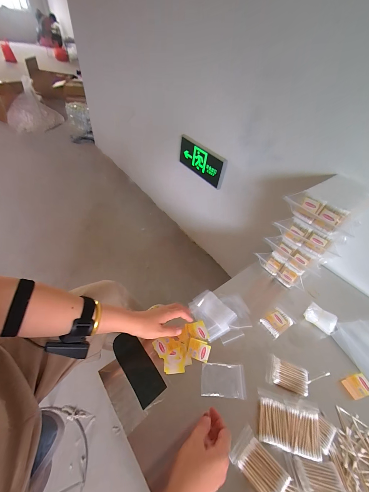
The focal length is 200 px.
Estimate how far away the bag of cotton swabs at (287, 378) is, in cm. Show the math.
Edge pixels: (268, 368), (308, 384)
Actual size ≈ 10.4 cm
Size in pixels = √((308 − 268)² + (384 − 368)²) = 43 px
Distance from the camera = focal length × actual size ÷ size in pixels = 200 × 10.4 ÷ 43 = 48.4 cm
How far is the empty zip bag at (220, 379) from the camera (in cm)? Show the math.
Edge pixels: (200, 382), (245, 382)
Actual size ≈ 10.3 cm
Size in pixels = 245 − 200 = 45 px
Distance from the camera = focal length × actual size ÷ size in pixels = 200 × 10.3 ÷ 45 = 45.8 cm
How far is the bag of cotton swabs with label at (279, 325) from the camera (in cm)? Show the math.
Edge pixels: (267, 330), (286, 314)
Actual size ≈ 7.3 cm
Size in pixels = √((286 − 267)² + (330 − 314)²) = 25 px
Distance from the camera = focal length × actual size ÷ size in pixels = 200 × 7.3 ÷ 25 = 58.4 cm
